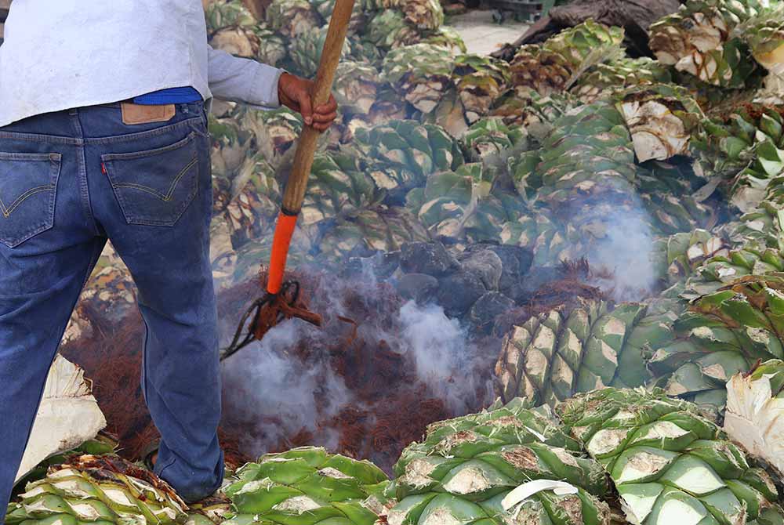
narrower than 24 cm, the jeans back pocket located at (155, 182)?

Yes

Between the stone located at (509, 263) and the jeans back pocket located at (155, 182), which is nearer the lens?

The jeans back pocket

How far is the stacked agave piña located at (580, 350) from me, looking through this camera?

245 cm

